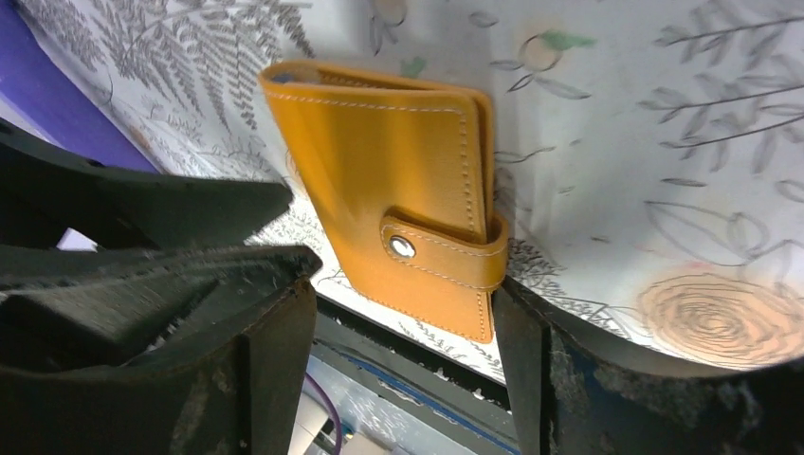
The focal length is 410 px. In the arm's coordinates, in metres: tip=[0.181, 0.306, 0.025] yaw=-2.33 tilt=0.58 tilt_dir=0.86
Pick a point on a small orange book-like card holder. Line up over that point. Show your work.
Small orange book-like card holder: pixel (389, 135)
Going straight down, the gripper lands at: (408, 276)
Gap right in the image ≈ -0.008 m
Gap up in the image ≈ 0.058 m
Image right, in the arm's axes = (cos(yaw), sin(yaw)) = (cos(-2.33), sin(-2.33)) = (-0.688, -0.725)
Image up, in the arm's axes = (-sin(yaw), cos(yaw)) = (0.725, -0.688)
Move = gap right · image right + gap up · image up = -0.008 · (-0.688, -0.725) + 0.058 · (0.725, -0.688) = (0.048, -0.034) m
New position = tip + move = (0.181, 0.306) + (0.048, -0.034) = (0.229, 0.272) m
Length of the move = √(0.048² + (-0.034)²) = 0.059 m
Lined up already (within 0.02 m)? 0.059 ≥ 0.02, so no
